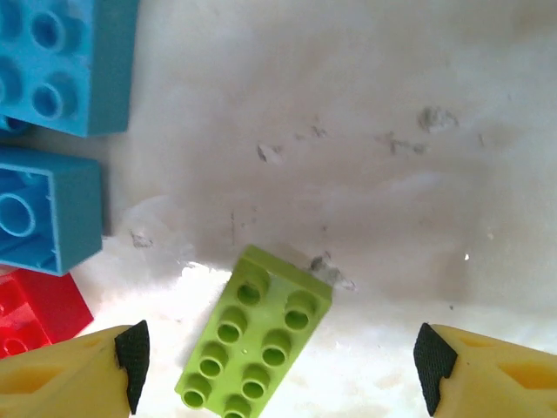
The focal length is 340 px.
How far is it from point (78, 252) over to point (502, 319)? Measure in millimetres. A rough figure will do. 133
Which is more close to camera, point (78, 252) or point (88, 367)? point (88, 367)
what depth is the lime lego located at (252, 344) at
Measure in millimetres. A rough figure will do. 114
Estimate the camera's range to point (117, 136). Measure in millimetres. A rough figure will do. 109
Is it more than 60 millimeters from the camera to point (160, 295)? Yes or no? yes
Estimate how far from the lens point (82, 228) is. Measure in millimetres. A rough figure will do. 105
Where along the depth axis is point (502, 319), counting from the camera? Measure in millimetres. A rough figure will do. 106
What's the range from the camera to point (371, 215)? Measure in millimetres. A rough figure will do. 103
